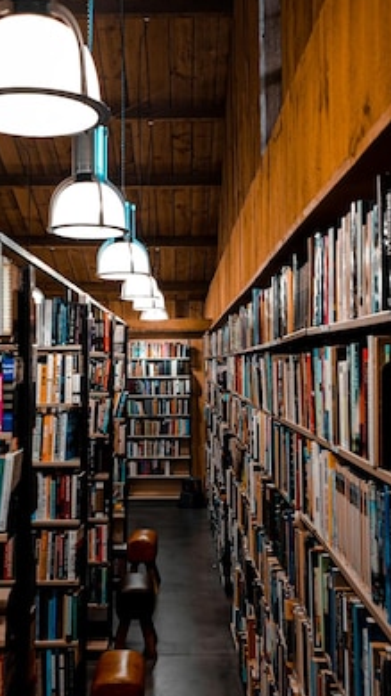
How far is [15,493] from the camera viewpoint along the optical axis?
2.81 m

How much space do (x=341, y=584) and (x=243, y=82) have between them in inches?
180

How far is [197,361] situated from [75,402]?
25.4 feet

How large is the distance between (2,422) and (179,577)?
205 inches

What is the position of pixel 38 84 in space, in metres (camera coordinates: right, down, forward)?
(-0.36, -0.61, 1.70)

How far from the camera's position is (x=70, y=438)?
4.28 meters

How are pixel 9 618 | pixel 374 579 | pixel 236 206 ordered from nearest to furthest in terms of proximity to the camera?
pixel 374 579, pixel 9 618, pixel 236 206

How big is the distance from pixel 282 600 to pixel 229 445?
130 inches

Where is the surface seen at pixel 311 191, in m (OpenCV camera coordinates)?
(0.40, -0.54, 2.62)

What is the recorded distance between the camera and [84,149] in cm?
350

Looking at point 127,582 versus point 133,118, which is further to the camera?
point 133,118

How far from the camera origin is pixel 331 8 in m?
2.23

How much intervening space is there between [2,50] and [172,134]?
7456 millimetres

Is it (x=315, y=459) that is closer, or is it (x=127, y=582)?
(x=315, y=459)

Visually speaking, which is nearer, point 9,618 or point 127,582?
point 9,618

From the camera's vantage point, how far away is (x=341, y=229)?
2.10 meters

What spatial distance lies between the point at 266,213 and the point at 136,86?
463 cm

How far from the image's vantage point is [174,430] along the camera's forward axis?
1185 cm

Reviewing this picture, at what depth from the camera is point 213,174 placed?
373 inches

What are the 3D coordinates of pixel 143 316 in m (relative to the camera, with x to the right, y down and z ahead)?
(-0.71, -0.43, 10.22)

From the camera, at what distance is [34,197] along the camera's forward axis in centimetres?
988

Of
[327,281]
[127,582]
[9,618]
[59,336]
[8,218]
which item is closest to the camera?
[327,281]

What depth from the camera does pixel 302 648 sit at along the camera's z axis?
2693 millimetres
